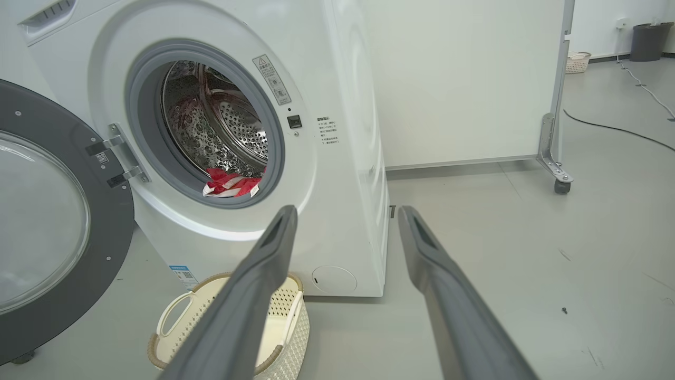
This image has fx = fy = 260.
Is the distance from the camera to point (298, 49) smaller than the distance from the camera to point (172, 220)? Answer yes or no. yes
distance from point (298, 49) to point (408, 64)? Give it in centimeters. about 61.8 centimeters
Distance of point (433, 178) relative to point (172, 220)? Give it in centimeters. about 94.9 centimeters
